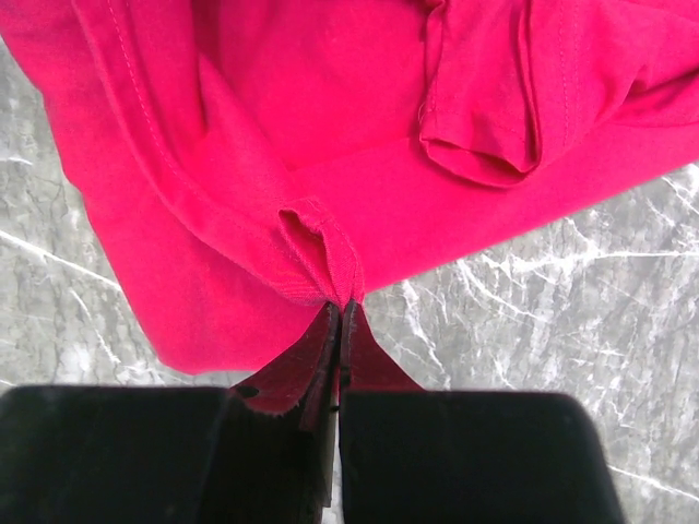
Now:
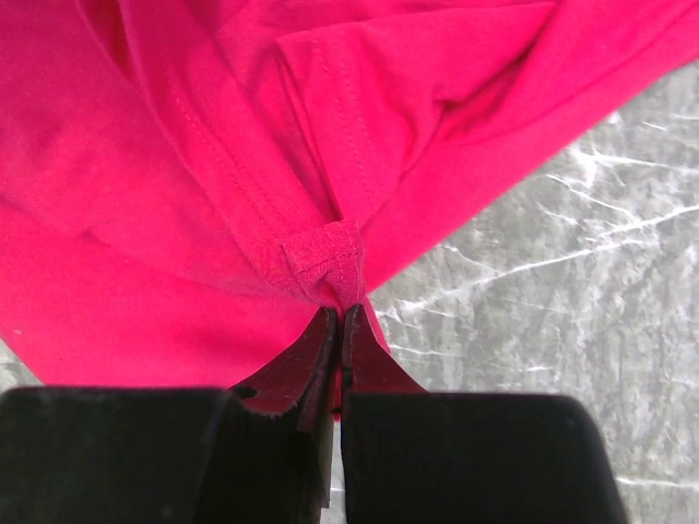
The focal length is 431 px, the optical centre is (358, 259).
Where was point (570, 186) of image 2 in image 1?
[677, 191]
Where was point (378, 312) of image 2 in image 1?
[493, 264]
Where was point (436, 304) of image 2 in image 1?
[543, 268]
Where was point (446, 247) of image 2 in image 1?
[566, 218]
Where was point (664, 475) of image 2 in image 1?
[691, 487]
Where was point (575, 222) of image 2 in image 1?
[673, 224]
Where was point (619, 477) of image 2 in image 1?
[652, 479]
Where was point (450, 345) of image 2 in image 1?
[544, 310]
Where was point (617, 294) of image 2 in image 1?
[692, 299]
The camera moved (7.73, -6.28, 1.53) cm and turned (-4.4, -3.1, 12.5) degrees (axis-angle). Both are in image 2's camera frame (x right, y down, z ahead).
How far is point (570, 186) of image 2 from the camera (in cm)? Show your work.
Match in image 1: (677, 191)
Lens distortion: small
Without the rotation = (677, 191) rotated by (4.4, 3.1, -12.5) degrees = (694, 78)
Parallax in x = 694 − 570 = 124 px
Pixels from centre = 694 − 358 = 336 px
Depth = (focal length × move right − pixels from centre × move ahead) ÷ parallax = (431 × 7.73 − 336 × 1.53) ÷ 124 = (3331.63 − 514.08) ÷ 124 = 2817.55 ÷ 124 = 22.7 cm
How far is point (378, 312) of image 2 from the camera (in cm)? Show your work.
Match in image 1: (493, 264)
Lens distortion: small
Without the rotation = (493, 264) rotated by (4.4, 3.1, -12.5) degrees = (514, 198)
Parallax in x = 514 − 378 = 136 px
Pixels from centre = 514 − 358 = 156 px
Depth = (focal length × move right − pixels from centre × move ahead) ÷ parallax = (431 × 7.73 − 156 × 1.53) ÷ 136 = (3331.63 − 238.68) ÷ 136 = 3092.95 ÷ 136 = 22.7 cm
